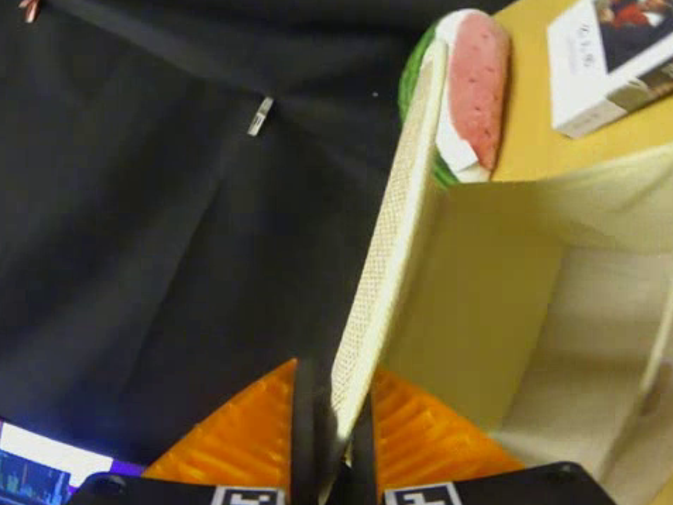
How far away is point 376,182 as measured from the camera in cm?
119.7

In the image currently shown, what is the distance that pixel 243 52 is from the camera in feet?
3.170

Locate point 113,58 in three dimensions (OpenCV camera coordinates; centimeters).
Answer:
(-57.5, -54.1, 97.9)

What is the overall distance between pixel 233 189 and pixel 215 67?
353 millimetres

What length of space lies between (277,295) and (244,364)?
0.205 meters

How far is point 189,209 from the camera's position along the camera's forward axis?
1038mm

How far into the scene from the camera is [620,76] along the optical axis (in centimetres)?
34.5

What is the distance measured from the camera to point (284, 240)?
3.626 ft

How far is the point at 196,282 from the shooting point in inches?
40.49

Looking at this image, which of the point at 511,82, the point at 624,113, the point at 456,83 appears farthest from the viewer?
the point at 511,82

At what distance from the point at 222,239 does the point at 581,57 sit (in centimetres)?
86.7

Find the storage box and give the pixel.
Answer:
(618, 311)

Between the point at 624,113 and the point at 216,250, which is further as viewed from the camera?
the point at 216,250

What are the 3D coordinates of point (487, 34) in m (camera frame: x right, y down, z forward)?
(0.195, -0.309, 0.502)

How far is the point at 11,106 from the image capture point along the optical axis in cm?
88.1

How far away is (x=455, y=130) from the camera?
0.497m

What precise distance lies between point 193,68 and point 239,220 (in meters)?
0.456

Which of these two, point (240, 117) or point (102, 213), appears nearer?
point (102, 213)
